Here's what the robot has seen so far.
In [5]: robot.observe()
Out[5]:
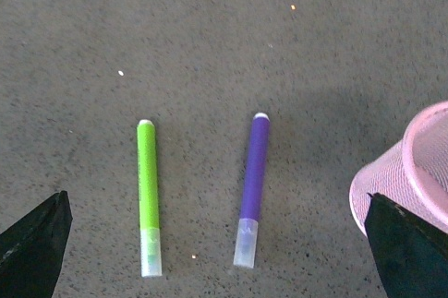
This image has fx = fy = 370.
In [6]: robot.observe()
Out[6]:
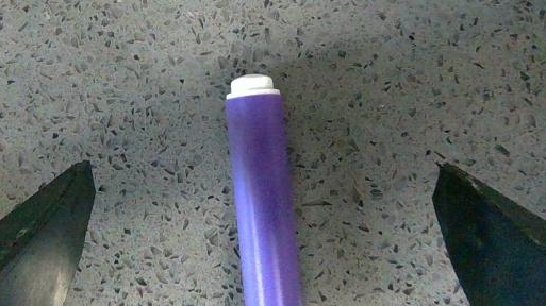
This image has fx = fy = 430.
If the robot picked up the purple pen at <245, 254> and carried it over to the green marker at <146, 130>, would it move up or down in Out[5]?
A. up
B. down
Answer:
A
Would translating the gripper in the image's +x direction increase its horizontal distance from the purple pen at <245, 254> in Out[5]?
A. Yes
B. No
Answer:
B
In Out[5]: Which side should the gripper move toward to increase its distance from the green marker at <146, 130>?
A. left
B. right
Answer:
B
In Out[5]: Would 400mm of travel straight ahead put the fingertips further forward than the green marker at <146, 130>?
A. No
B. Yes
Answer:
B
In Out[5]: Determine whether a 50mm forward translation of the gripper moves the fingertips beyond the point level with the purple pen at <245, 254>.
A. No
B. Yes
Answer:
A
